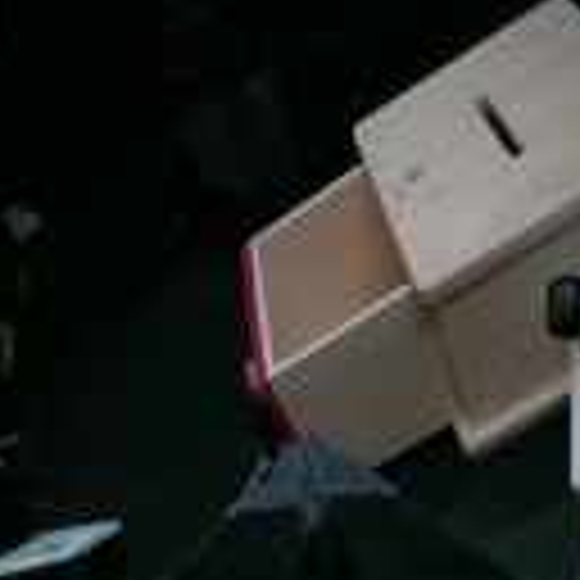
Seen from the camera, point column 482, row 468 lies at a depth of 17.2 inches.
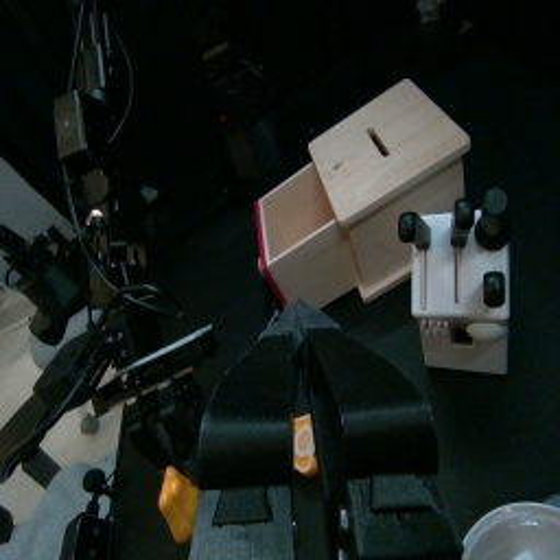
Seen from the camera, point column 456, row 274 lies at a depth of 11.4 inches.
